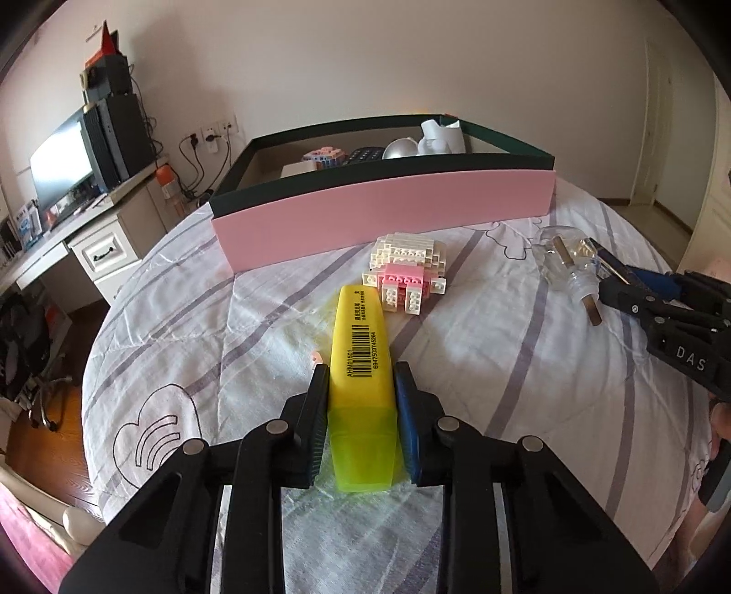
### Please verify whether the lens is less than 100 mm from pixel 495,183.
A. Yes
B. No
B

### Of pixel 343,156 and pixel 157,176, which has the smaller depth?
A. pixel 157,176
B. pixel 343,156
B

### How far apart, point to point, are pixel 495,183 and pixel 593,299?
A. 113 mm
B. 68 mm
A

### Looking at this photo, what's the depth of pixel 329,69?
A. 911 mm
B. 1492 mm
A

